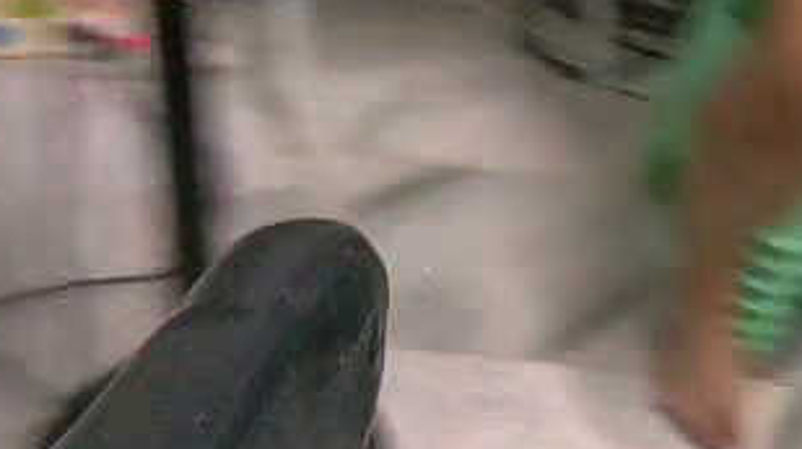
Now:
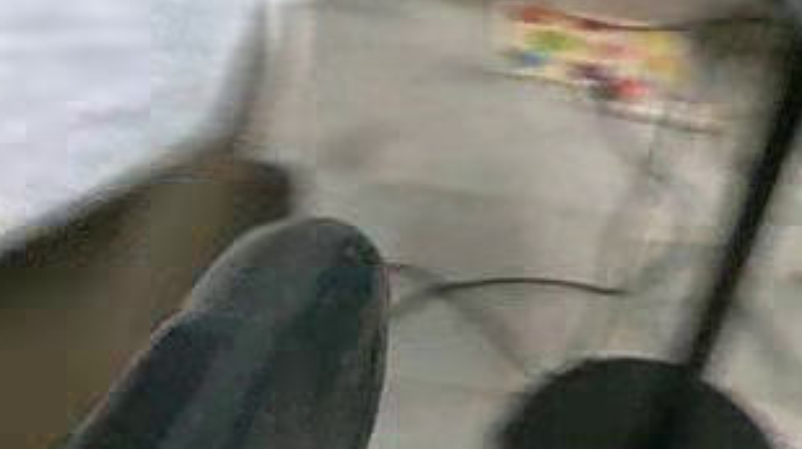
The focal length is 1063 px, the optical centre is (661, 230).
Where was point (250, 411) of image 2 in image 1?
on the gripper
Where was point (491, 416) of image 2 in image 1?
out of view
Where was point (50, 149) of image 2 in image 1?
out of view
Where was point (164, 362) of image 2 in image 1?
on the gripper
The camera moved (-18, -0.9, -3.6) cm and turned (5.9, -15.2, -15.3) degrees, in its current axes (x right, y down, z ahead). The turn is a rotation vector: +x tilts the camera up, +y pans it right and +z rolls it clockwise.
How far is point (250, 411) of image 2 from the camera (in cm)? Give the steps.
Same point in image 1: it moves with the camera, so can't triangulate
Estimated depth ≈ 6.8 cm
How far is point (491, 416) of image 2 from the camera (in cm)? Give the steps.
Same point in image 1: out of view, so can't triangulate
Estimated depth ≈ 100.8 cm
